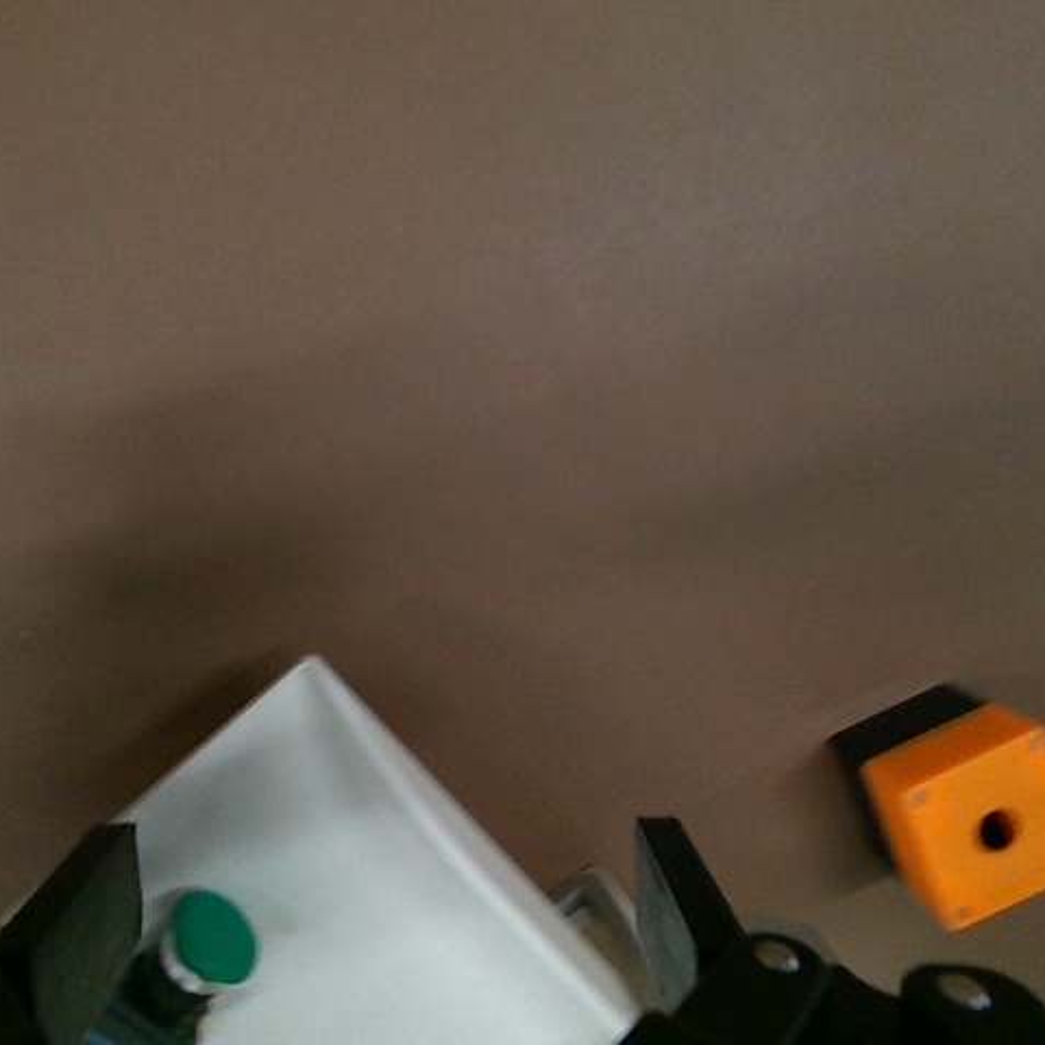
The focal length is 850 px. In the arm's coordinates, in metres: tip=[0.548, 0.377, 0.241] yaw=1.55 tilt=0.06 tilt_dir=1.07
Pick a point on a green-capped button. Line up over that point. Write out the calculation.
Green-capped button: pixel (216, 945)
Spot straight below the gripper: (388, 581)
Offset right in the picture: about -0.071 m
Offset up in the picture: about -0.132 m
Picture right, in the arm's axes = (cos(yaw), sin(yaw)) = (cos(1.55), sin(1.55)) = (0.021, 1.000)
Picture up, in the arm's axes = (-sin(yaw), cos(yaw)) = (-1.000, 0.021)
Move = offset right * picture right + offset up * picture up = -0.071 * (0.021, 1.000) + (-0.132) * (-1.000, 0.021) = (0.131, -0.074) m
Target = tip + move = (0.548, 0.377) + (0.131, -0.074) = (0.679, 0.303) m
Distance to move = sqrt(0.131^2 + (-0.074)^2) = 0.150 m
Lined up before the move (within 0.02 m)? 0.150 >= 0.02, so no
